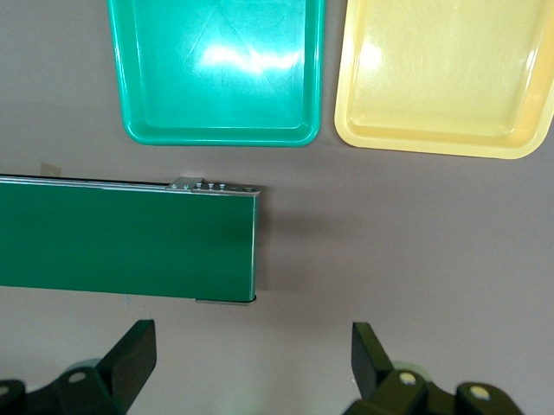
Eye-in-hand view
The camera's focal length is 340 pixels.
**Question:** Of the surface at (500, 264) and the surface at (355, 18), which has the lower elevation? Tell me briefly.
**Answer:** It's the surface at (500, 264).

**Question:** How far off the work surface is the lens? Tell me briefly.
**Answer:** It's 18 inches up.

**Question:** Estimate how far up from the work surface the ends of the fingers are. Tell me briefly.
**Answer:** I'd estimate 13 inches.

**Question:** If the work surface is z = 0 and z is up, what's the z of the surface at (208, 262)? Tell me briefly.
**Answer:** It's 3 inches up.

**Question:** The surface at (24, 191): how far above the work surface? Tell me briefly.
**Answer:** Its height is 3 inches.

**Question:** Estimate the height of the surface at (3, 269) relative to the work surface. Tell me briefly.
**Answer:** It's 3 inches up.

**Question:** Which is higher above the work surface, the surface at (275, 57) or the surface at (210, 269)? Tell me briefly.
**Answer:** It's the surface at (210, 269).

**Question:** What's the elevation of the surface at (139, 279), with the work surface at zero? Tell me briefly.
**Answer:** It's 3 inches up.

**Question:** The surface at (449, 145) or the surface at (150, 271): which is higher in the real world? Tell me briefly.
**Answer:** The surface at (150, 271) is higher.

